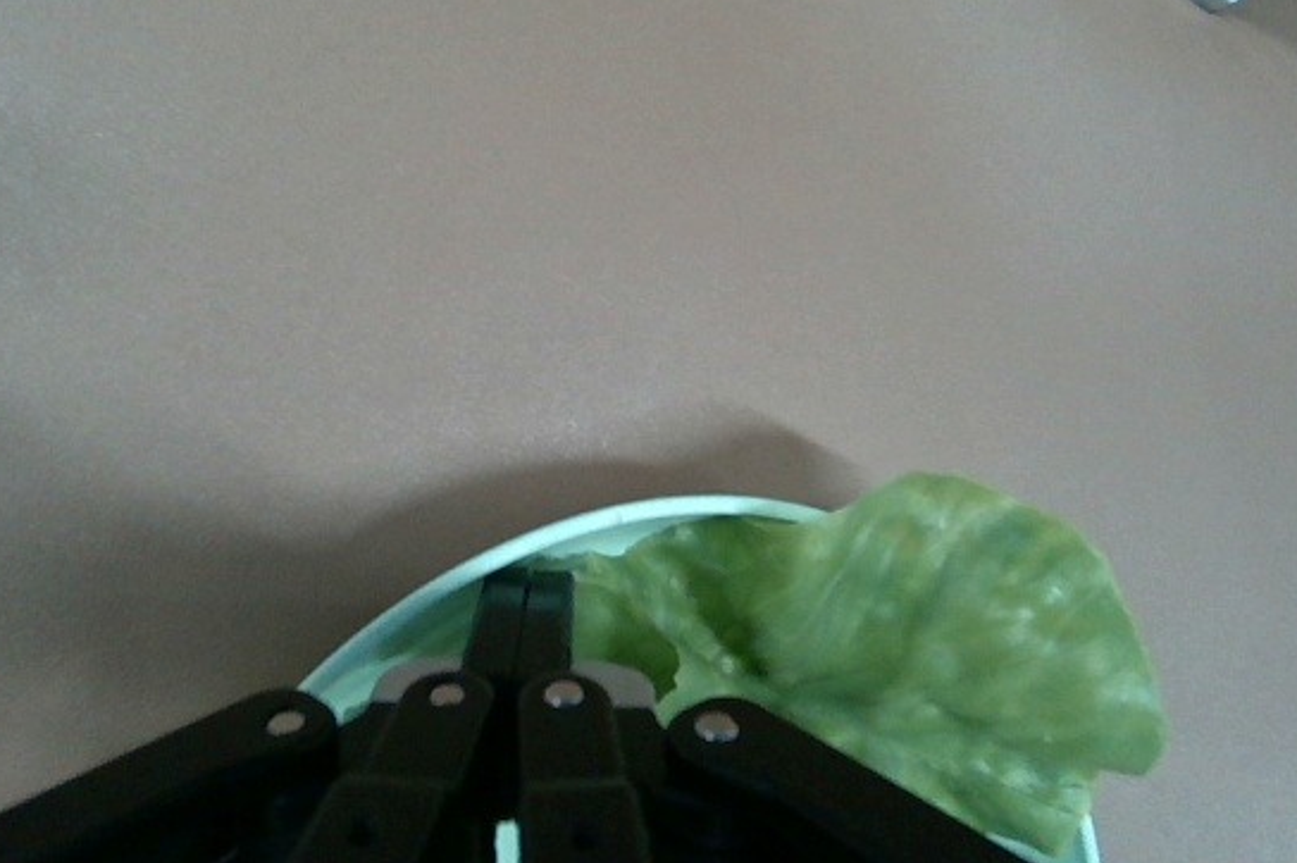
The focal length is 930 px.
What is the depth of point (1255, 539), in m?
0.256
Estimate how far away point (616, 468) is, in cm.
18.8
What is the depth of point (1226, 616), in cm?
25.1
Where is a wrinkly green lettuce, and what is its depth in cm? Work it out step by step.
Pixel: (938, 628)
Opposite edges: (649, 539), (1163, 723)
Apparent size = sqrt((1163 - 649)^2 + (723 - 539)^2) = 546 px
Actual size ≈ 9.2 cm
Distance = focal length * actual size / apparent size = 930 * 9.2 / 546 = 15.7 cm
